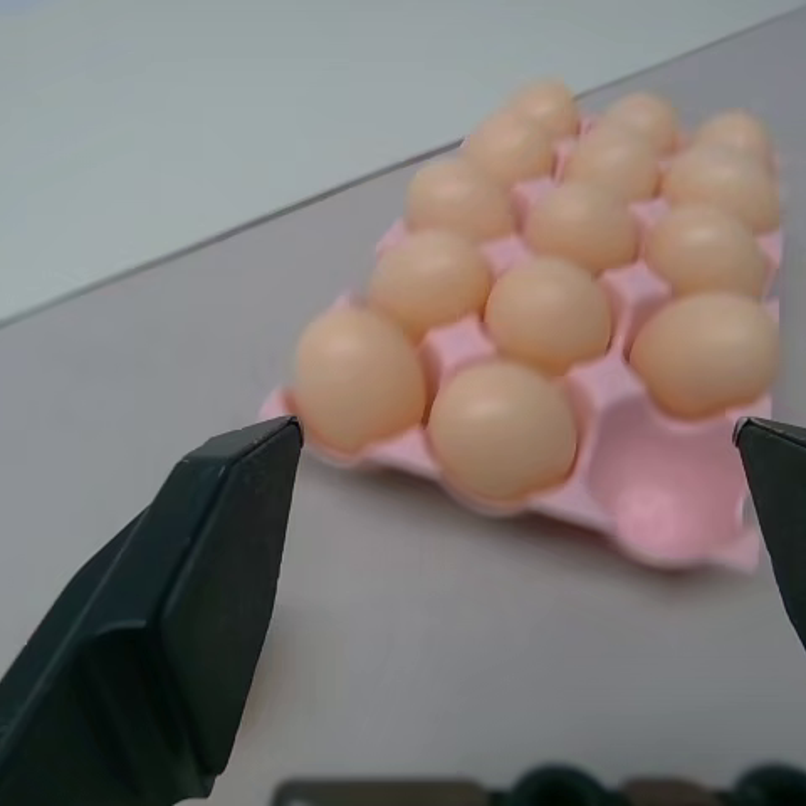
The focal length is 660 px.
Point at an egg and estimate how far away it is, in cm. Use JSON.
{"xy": [502, 435], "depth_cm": 16.6}
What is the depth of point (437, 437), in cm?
17.0
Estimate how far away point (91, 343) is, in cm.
24.0
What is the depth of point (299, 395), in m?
0.182
